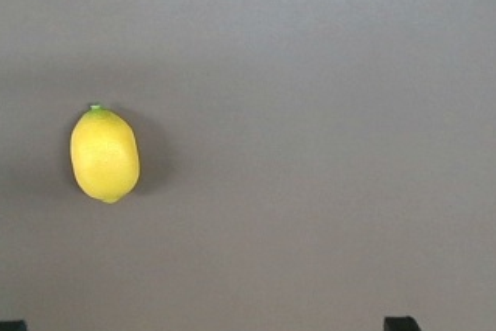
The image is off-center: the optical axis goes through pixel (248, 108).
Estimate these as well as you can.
### Express the location of the lemon relative to the camera as a 3D vector in metres, with the axes being x right, y down, z forward.
(-0.129, 0.033, 0.541)

